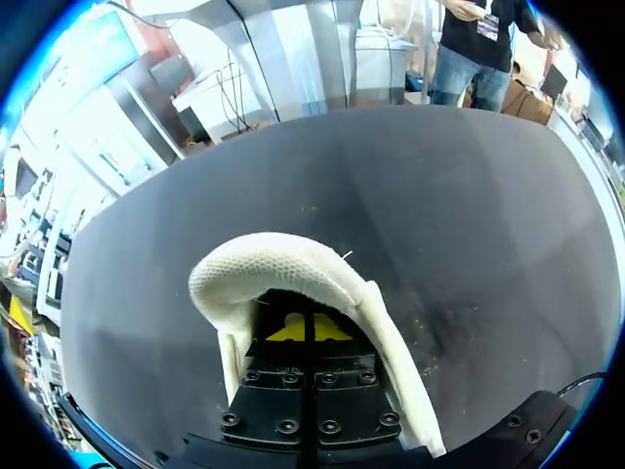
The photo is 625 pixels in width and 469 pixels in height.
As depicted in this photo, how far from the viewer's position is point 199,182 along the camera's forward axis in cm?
25.5

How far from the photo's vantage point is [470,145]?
0.671 ft

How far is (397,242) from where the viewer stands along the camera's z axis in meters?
0.168

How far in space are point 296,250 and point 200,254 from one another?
0.593 feet

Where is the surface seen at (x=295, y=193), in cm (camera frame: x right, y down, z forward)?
(-1.6, -4.7, 21.1)

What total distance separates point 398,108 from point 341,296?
322mm

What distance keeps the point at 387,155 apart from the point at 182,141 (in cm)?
205.3

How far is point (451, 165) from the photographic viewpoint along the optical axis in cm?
19.4

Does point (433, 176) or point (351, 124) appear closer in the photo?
point (433, 176)

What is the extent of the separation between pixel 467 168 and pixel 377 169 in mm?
121

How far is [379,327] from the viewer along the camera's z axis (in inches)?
2.50

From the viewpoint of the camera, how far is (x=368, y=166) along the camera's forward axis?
21.1cm

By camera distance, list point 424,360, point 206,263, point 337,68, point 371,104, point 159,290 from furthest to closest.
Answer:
point 371,104 → point 337,68 → point 159,290 → point 424,360 → point 206,263

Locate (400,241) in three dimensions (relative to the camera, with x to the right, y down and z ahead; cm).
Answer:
(7.8, 0.2, 16.7)

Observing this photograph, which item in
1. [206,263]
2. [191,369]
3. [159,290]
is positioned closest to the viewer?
[206,263]

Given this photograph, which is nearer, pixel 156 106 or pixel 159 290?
pixel 159 290

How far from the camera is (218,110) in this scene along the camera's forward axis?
2.643 feet

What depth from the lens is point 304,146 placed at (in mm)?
245

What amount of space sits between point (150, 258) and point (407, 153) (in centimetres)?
35.2

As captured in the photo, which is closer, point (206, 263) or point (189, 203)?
point (206, 263)

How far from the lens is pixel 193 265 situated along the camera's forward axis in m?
0.196

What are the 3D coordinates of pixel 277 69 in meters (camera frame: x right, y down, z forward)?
(-0.090, -0.462, 0.418)

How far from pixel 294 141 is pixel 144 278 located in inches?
10.78
